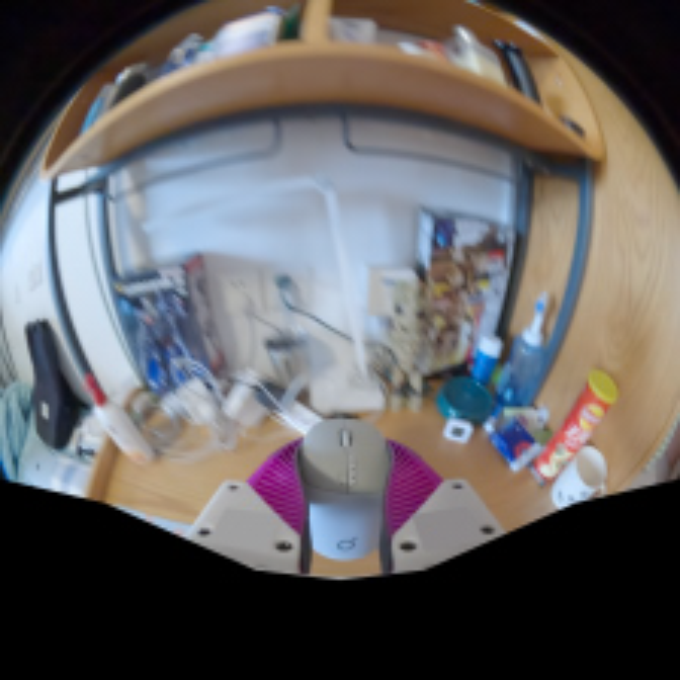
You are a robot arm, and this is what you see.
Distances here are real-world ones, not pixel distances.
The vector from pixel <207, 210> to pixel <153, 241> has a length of 14 centimeters.
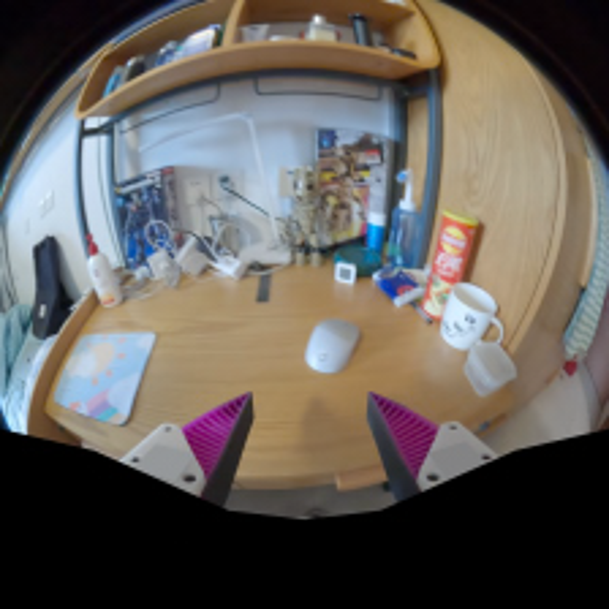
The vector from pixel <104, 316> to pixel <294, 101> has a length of 76 centimeters.
